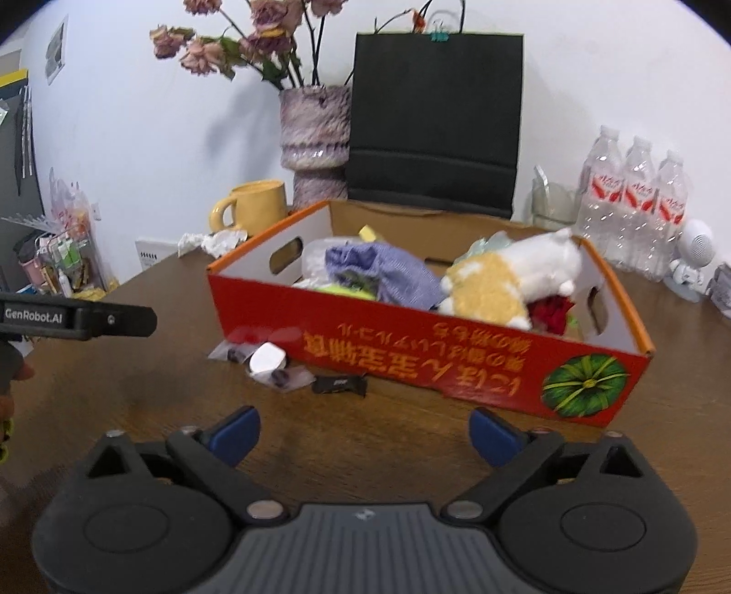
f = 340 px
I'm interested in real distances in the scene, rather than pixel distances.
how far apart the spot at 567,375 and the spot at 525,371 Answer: 2.8 centimetres.
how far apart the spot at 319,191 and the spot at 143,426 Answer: 46.7 centimetres.
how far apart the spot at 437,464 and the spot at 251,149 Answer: 75.2 centimetres.
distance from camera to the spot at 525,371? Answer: 19.4 centimetres.
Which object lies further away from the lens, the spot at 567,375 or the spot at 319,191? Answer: The spot at 319,191.
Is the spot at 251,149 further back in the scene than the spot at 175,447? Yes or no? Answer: Yes.
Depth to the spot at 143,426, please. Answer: 20.4 centimetres.
